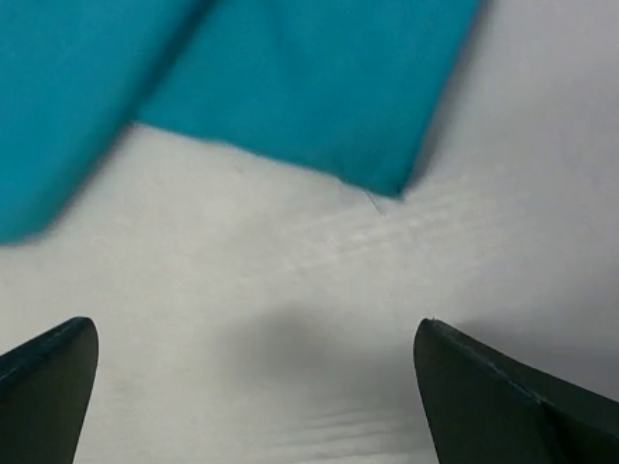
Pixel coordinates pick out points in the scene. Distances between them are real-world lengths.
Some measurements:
| Distance (pixel (x=484, y=392), pixel (x=543, y=450)) | 0.8 inches |
| nearer of pixel (x=543, y=450) and pixel (x=88, y=52) | pixel (x=543, y=450) |
| distance from camera to pixel (x=216, y=353) | 7.8 inches |
